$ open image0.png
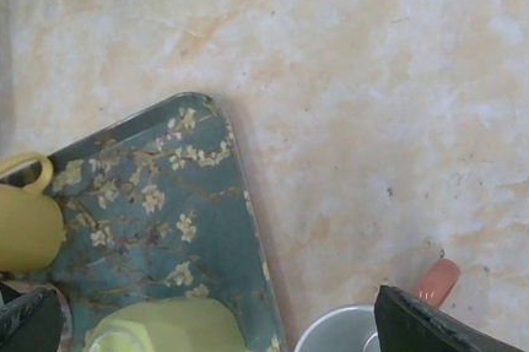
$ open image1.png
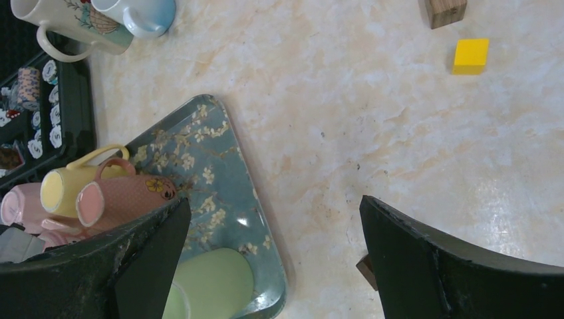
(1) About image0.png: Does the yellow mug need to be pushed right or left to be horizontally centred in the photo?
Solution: Right
